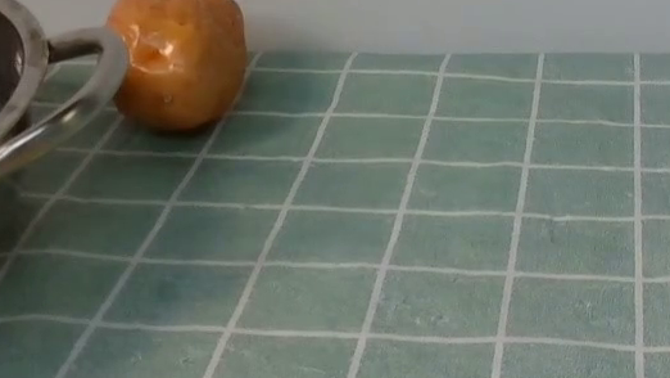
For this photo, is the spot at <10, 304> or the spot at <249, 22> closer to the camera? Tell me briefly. The spot at <10, 304>, I think.
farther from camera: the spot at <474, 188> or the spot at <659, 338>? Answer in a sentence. The spot at <474, 188>, it's more distant.
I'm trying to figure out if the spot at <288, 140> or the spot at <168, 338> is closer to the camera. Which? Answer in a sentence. It's the spot at <168, 338>.
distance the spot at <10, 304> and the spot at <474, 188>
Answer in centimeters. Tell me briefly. Best guess: 18.4 centimetres.
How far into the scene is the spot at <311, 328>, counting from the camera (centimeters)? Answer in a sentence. It's about 41.5 centimetres away.
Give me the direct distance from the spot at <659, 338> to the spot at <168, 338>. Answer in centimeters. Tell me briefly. Somewhere around 17.1 centimetres.
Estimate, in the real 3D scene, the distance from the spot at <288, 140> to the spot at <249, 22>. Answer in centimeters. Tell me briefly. About 10.5 centimetres.
